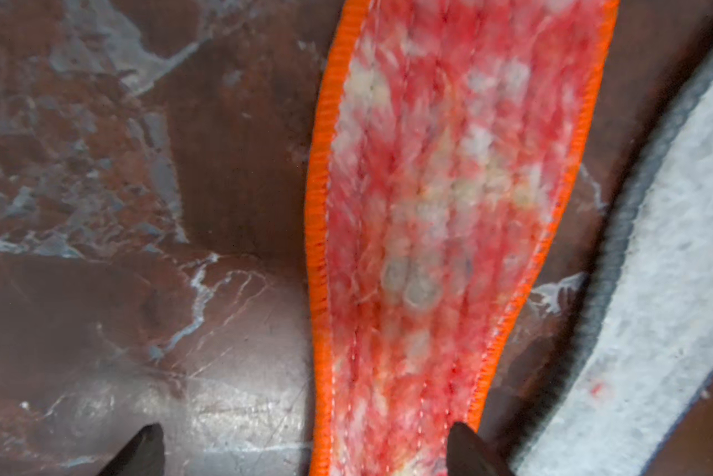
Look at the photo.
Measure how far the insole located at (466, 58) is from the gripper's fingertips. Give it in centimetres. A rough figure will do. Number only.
10
